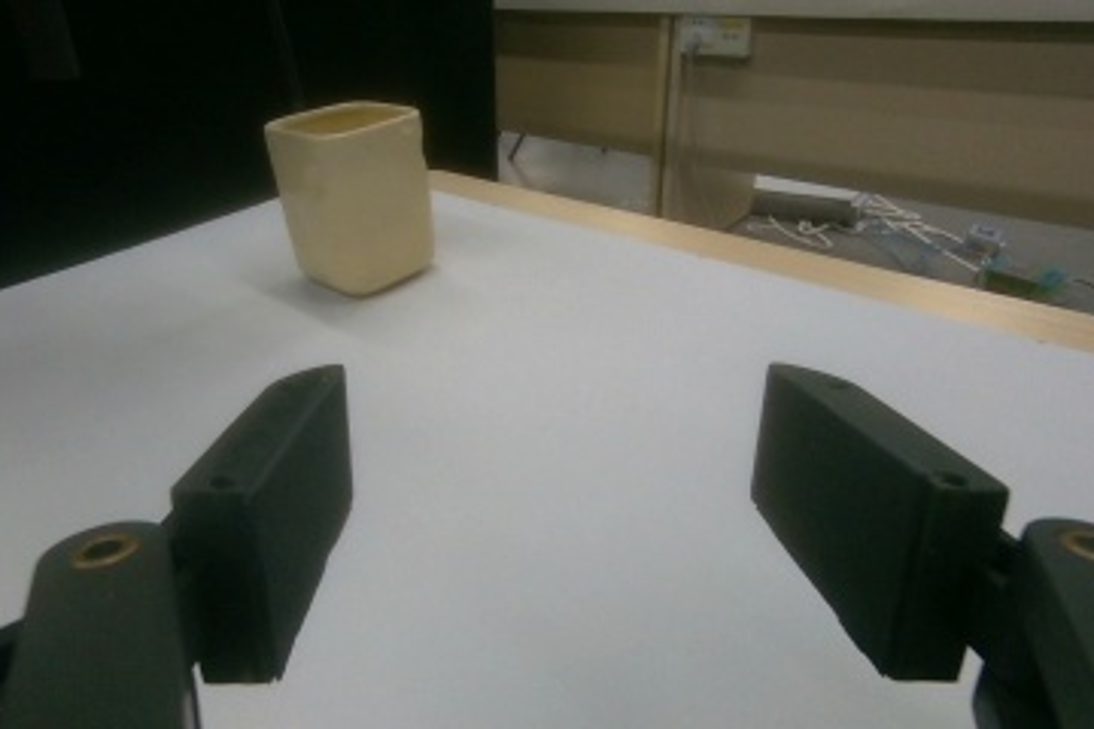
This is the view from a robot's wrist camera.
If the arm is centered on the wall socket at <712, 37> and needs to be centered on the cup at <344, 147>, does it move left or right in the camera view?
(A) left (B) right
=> A
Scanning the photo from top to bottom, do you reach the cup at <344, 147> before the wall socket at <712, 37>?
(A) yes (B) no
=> B
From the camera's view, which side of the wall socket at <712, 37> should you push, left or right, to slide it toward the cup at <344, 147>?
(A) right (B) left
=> A
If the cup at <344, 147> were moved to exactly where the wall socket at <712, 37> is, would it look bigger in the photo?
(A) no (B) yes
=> A
